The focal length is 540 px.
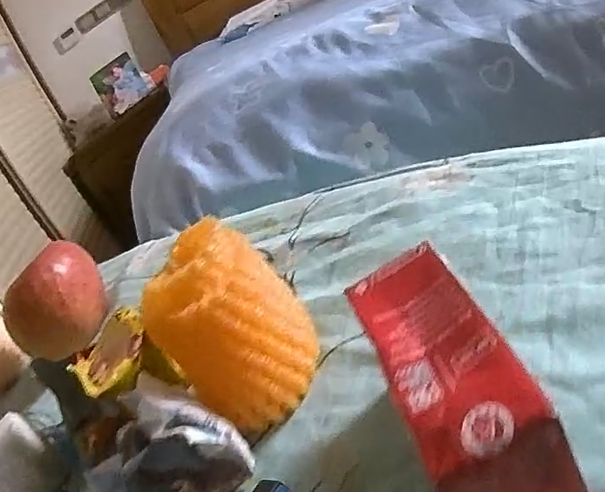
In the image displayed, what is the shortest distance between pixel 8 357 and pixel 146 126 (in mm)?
1840

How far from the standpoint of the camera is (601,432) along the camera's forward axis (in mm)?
129

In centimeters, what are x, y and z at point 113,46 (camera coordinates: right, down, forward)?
(-92.7, -93.0, 228.9)

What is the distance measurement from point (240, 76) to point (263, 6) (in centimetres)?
169.9

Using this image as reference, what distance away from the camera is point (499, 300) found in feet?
0.644

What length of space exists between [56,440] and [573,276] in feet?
0.954

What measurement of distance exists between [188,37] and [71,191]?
812mm

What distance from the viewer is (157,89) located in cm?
217.6

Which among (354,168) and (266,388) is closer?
(266,388)

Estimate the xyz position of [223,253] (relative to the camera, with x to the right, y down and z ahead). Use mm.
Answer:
(-29, 2, 195)

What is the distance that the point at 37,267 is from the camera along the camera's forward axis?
14.89 inches

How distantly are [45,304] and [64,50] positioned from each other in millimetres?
2322

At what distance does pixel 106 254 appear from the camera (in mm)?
2119

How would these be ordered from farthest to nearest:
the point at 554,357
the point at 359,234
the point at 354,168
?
1. the point at 354,168
2. the point at 359,234
3. the point at 554,357

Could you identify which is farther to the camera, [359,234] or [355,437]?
[359,234]

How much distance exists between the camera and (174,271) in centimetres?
20.0

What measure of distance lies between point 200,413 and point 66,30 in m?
2.551

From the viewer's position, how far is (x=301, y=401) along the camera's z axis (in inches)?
8.46

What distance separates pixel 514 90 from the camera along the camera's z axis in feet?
1.634

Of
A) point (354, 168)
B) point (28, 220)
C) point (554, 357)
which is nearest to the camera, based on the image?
point (554, 357)

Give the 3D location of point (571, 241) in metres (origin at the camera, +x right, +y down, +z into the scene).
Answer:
(0.109, -0.004, 0.202)

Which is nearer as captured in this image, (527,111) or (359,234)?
(359,234)

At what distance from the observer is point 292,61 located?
1.792 feet
